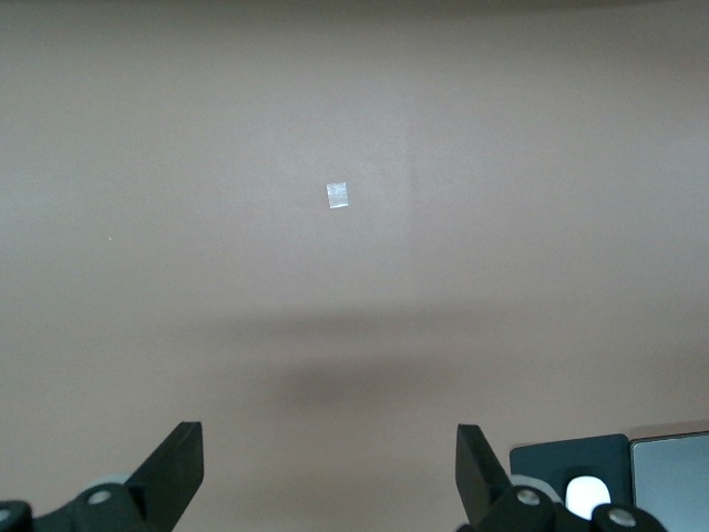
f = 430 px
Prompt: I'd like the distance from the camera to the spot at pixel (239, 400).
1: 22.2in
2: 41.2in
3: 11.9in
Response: 1

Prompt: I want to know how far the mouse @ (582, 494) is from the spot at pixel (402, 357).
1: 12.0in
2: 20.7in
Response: 1

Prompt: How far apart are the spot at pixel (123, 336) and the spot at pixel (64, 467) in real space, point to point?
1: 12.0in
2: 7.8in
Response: 2

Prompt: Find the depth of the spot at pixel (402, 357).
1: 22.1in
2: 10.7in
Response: 1

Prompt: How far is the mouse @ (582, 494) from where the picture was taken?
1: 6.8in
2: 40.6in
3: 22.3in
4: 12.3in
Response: 3

